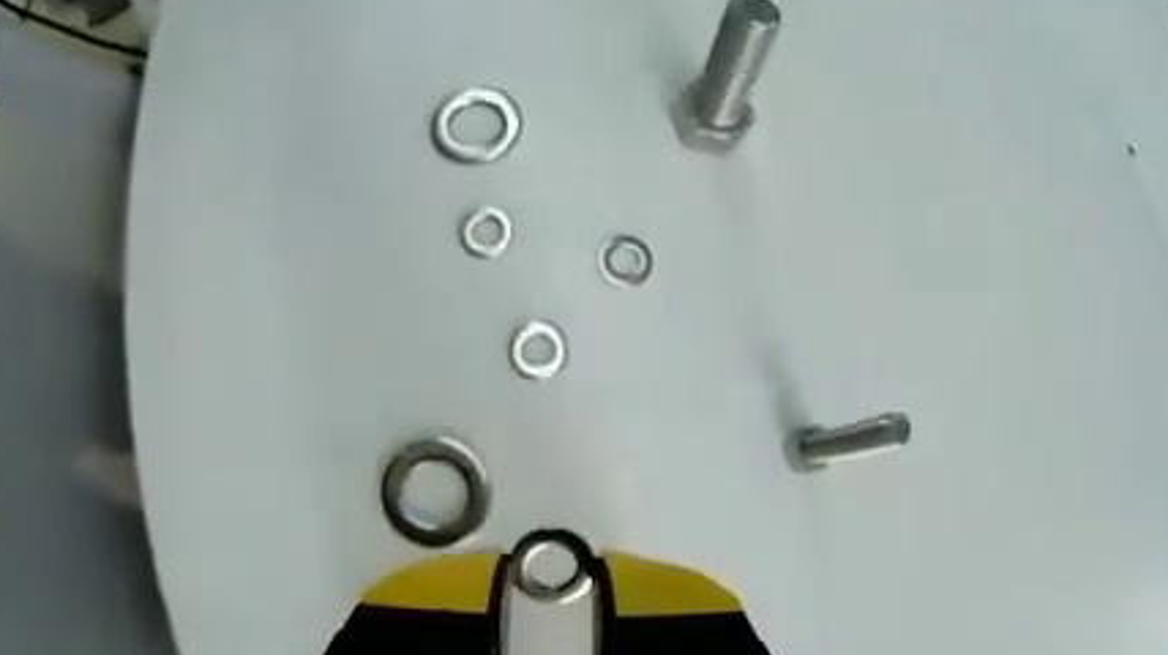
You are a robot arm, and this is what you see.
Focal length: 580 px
Operator: Teleop here, how wide is the small washer at (473, 154) so I can set the jaws?
Robot: 0.034 m
Operator: what is distance of the small washer at (473, 154) to the camera
Robot: 0.212 m
